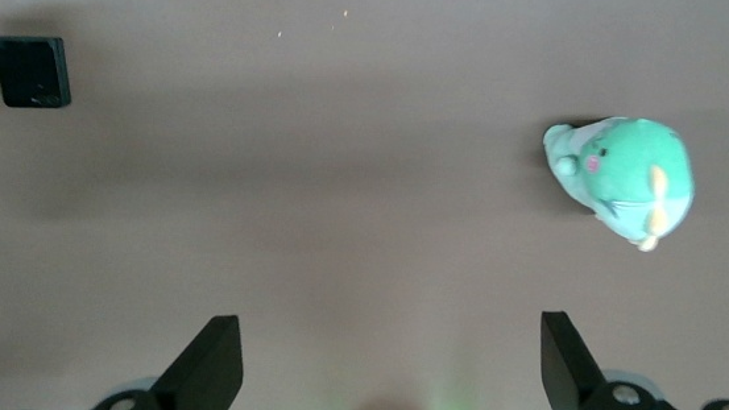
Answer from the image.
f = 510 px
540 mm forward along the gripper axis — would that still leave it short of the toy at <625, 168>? no
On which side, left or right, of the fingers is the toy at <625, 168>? right
